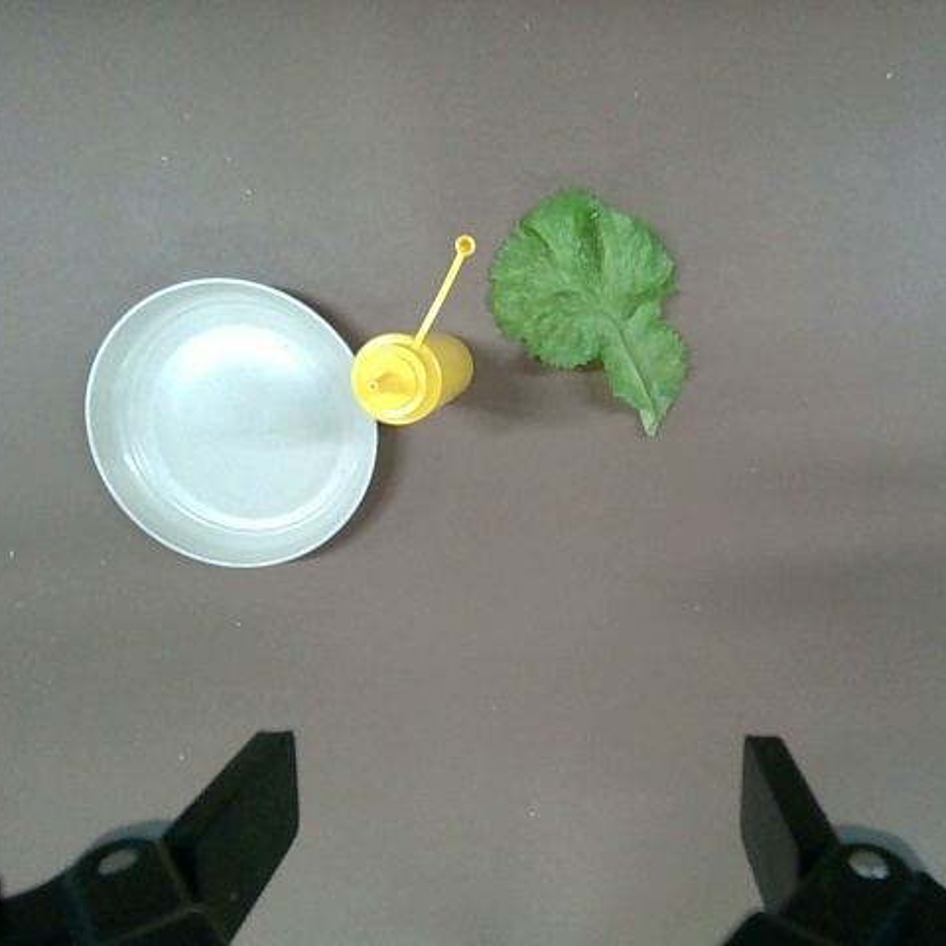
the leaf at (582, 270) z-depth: 50.6 centimeters
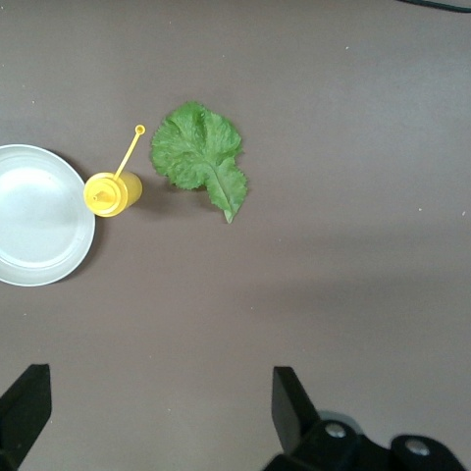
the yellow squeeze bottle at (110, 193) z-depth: 39.6 centimeters
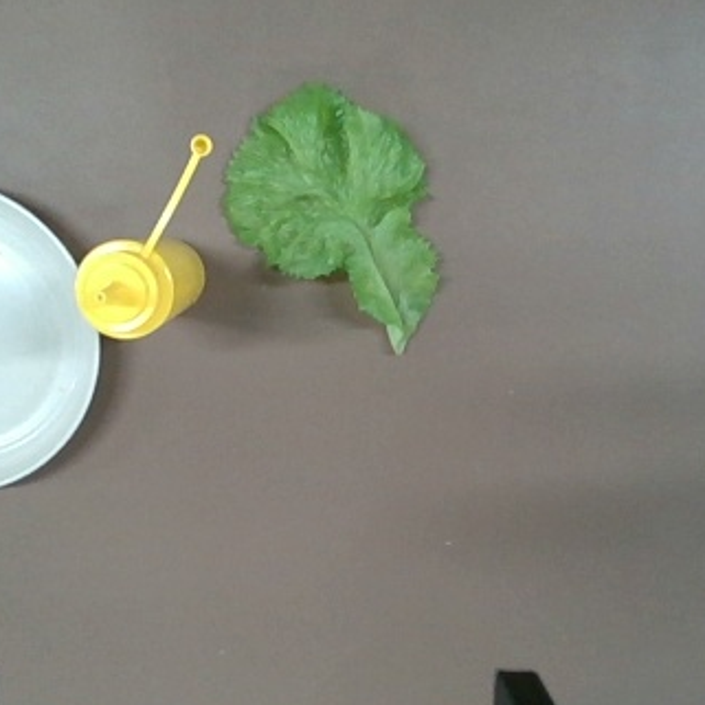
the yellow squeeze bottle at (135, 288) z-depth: 40.1 centimeters
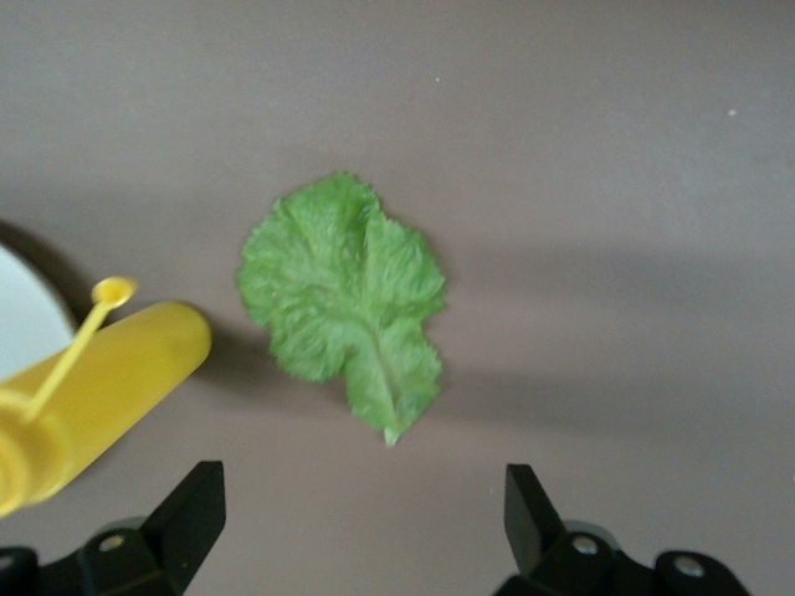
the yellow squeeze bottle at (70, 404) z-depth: 18.2 centimeters
